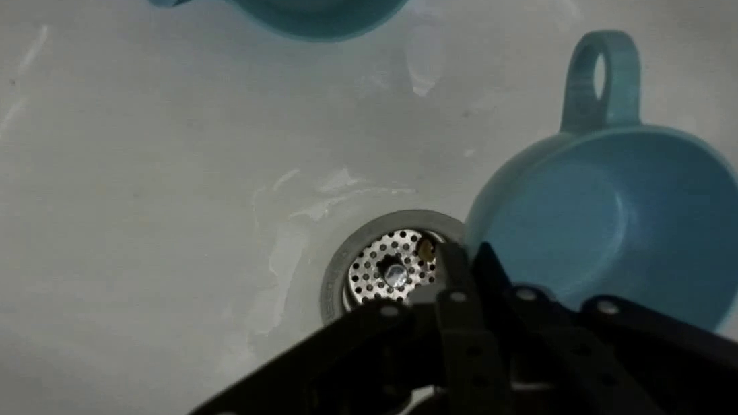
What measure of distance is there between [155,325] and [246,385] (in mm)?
217

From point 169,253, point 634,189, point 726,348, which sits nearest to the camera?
point 726,348

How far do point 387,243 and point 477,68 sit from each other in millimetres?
115

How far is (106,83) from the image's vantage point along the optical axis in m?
0.25

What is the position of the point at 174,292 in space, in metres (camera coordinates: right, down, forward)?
(-0.110, 0.048, 0.282)

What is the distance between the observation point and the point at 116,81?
24.6cm

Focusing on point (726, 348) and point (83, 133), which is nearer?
point (726, 348)

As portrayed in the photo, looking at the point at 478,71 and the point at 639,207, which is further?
the point at 478,71

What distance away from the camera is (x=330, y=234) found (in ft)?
0.96

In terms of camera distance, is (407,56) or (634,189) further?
(407,56)

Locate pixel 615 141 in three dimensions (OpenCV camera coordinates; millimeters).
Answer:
(79, -21, 157)

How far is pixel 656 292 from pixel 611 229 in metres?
0.03

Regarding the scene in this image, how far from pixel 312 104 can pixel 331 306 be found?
0.12m

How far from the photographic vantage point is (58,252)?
26.3 centimetres

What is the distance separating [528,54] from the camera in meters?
0.28

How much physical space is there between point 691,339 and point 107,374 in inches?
11.20

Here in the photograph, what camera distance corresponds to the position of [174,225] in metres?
0.27

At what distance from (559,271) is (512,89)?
0.14m

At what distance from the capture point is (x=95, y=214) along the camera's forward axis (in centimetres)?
26.2

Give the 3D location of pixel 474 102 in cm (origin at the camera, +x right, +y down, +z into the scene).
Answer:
(6.2, -6.2, 28.8)

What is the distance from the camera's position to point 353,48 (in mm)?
265

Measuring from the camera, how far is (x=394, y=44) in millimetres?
269

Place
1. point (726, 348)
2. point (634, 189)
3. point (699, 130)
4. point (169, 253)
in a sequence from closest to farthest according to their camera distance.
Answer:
point (726, 348), point (634, 189), point (169, 253), point (699, 130)
